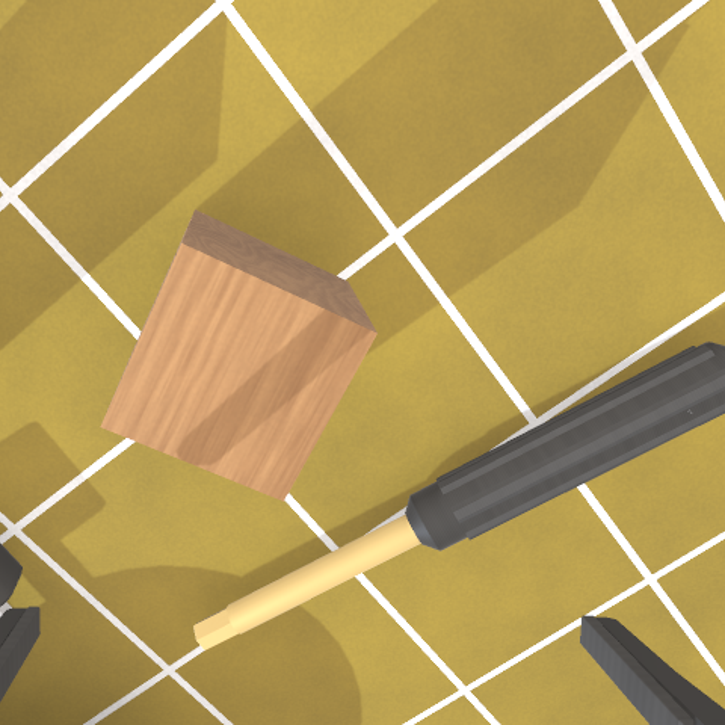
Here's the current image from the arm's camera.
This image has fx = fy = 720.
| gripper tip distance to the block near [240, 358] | 1.8 in |
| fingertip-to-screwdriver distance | 2.4 in |
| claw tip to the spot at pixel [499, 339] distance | 3.0 in |
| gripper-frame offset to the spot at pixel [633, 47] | 2.5 in right, 4.0 in up, 1.3 in forward |
